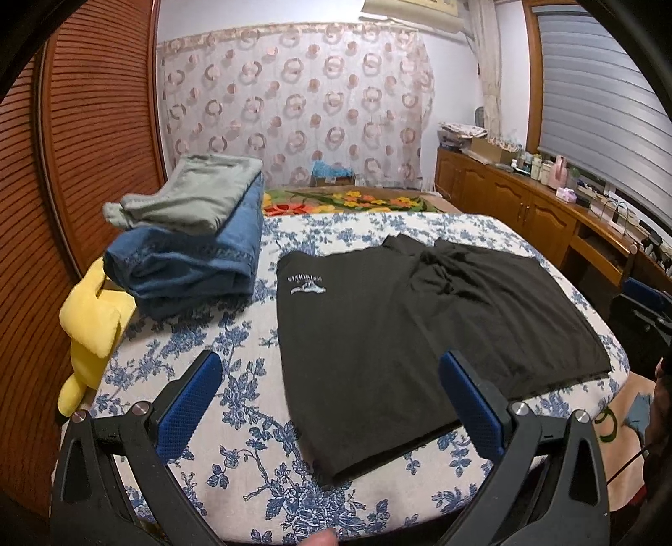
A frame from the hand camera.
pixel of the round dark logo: Not in the image
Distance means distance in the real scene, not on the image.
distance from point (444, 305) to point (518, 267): 8 inches
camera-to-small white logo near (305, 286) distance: 11 inches
